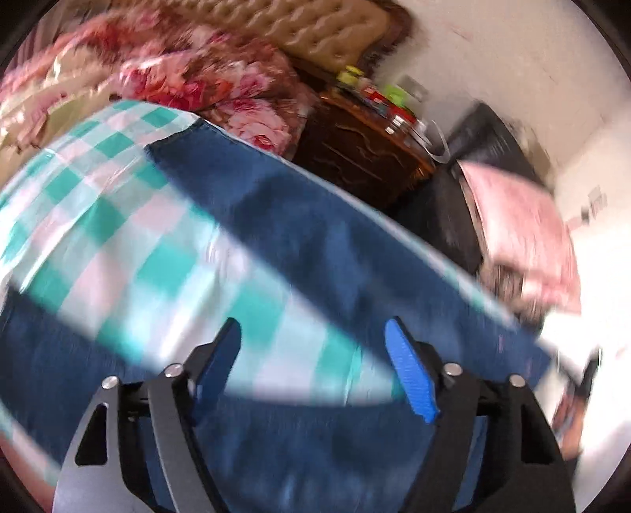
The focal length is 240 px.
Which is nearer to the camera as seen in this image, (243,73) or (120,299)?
(120,299)

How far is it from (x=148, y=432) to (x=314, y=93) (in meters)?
1.319

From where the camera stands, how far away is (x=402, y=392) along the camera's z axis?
0.277m

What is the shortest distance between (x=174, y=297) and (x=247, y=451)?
17.1 centimetres

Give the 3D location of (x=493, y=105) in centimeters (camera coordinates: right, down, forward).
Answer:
(98.8, -85.1, 85.4)

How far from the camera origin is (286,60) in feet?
2.655

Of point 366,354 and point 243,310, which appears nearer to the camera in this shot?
point 243,310

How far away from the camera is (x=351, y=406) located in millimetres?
240

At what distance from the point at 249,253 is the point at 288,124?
674 millimetres

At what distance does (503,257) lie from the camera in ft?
1.974

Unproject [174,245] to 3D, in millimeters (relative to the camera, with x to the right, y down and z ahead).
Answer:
(-163, -16, 249)

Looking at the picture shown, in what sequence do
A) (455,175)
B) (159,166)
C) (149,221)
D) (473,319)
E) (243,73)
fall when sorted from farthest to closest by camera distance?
(455,175)
(243,73)
(473,319)
(159,166)
(149,221)

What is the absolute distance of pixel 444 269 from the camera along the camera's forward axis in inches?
18.51

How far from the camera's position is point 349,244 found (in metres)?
0.363

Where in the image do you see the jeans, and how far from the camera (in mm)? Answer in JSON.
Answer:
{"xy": [355, 253], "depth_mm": 357}

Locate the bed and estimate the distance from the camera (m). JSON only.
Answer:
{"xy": [189, 74], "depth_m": 0.463}

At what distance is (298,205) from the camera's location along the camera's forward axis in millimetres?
367

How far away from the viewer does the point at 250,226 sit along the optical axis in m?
0.307

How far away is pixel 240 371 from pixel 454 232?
716 mm
